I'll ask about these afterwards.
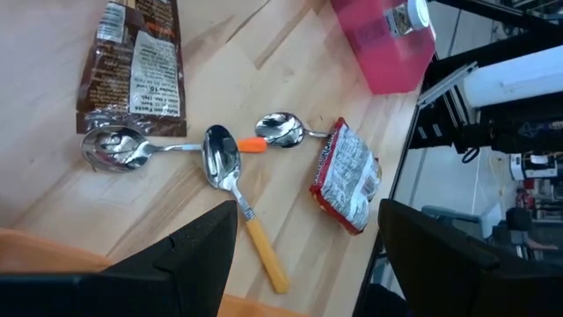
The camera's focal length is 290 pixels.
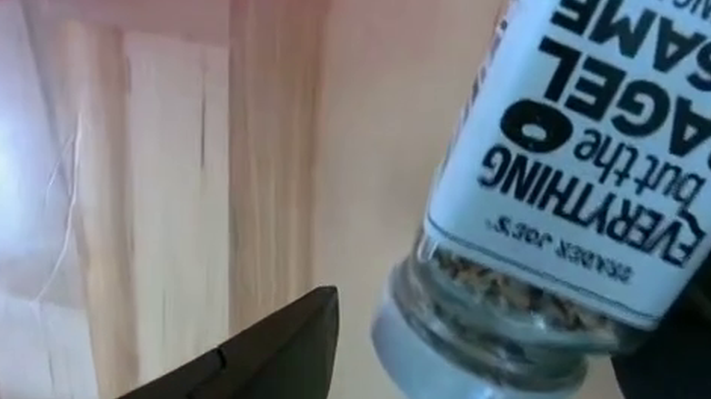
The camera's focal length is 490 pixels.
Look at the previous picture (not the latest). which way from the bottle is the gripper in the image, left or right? left
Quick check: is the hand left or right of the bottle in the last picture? left
